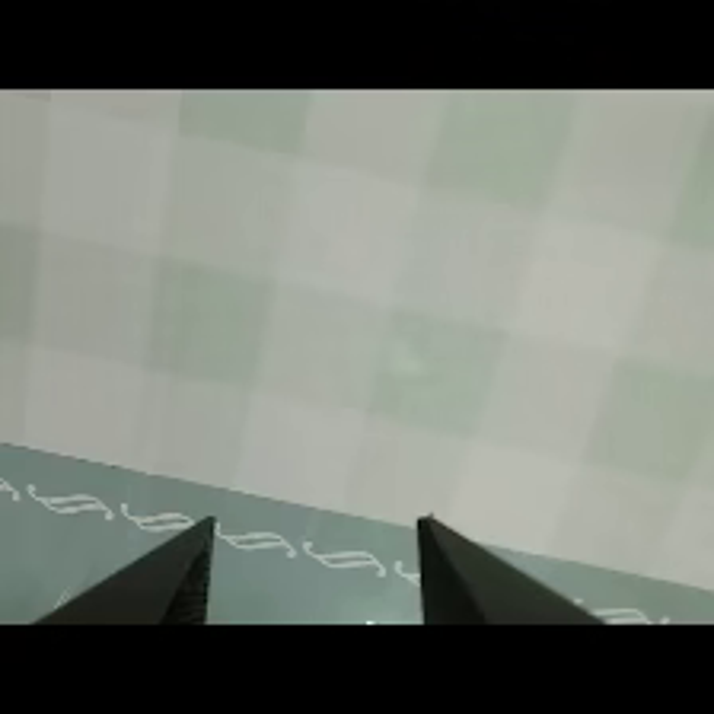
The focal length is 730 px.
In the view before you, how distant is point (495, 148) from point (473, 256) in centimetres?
3.4

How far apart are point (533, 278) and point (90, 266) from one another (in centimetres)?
14.7

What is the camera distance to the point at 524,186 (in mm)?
231

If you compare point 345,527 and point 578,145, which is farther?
point 345,527

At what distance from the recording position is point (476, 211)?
0.769ft

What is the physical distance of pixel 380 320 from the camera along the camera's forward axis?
24.7 centimetres

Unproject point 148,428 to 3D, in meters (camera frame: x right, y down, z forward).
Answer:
(-0.058, 0.011, 0.263)

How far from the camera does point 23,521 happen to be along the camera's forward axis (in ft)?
0.91

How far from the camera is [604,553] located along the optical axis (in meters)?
0.27

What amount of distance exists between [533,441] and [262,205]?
12.4 cm

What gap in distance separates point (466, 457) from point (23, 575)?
176 mm

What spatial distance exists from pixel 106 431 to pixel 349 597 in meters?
0.11

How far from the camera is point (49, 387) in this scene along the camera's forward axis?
0.26 m

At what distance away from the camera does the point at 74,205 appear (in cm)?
23.7

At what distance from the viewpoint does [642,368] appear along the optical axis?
0.817 feet

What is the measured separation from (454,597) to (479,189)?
0.13 metres

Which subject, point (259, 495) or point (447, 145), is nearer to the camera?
point (447, 145)

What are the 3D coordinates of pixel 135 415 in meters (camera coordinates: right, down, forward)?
(-0.063, 0.006, 0.262)

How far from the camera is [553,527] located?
10.60 inches

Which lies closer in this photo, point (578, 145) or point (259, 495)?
point (578, 145)

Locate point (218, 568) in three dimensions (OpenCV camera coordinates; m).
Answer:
(-0.035, 0.065, 0.281)
